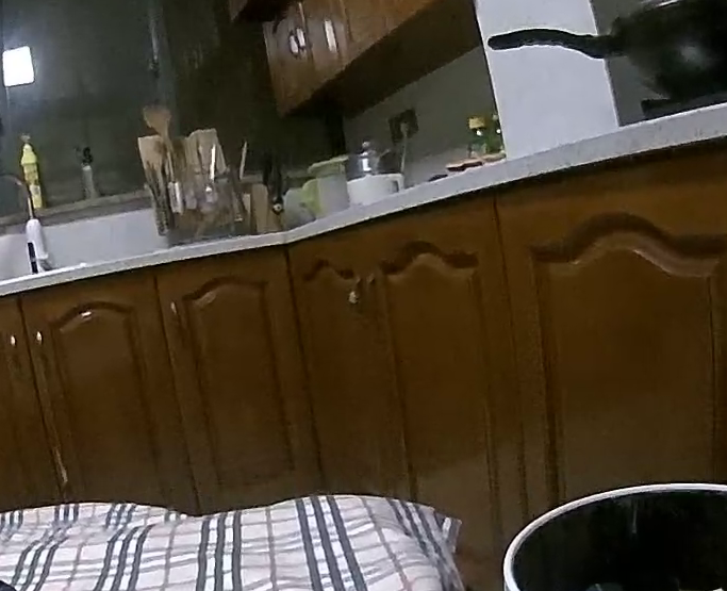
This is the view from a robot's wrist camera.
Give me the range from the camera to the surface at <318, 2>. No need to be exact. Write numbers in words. One hundred ninety-two centimetres.
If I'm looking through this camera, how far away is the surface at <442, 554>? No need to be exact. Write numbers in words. Forty-five centimetres.
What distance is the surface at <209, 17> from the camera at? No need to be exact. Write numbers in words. Two hundred thirty-nine centimetres.
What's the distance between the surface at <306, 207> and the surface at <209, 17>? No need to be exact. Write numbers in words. One hundred two centimetres.
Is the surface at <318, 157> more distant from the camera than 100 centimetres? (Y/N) Y.
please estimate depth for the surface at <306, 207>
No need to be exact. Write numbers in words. Two hundred centimetres.
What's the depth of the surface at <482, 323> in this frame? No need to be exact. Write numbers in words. One hundred one centimetres.
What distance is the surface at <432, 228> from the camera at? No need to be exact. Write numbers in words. One hundred nine centimetres.
